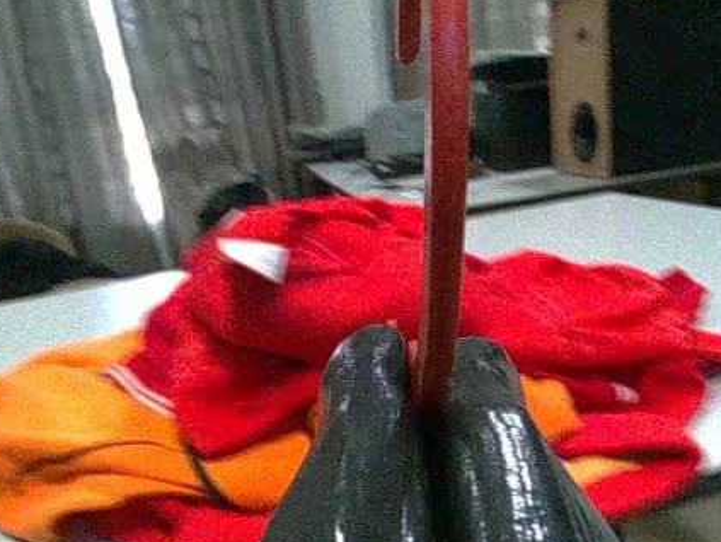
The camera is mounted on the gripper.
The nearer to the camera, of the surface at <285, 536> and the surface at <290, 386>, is the surface at <285, 536>.
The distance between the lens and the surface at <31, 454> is 332mm.
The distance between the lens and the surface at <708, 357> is 413mm.
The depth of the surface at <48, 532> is 313mm.
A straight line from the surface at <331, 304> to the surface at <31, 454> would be 166mm long.
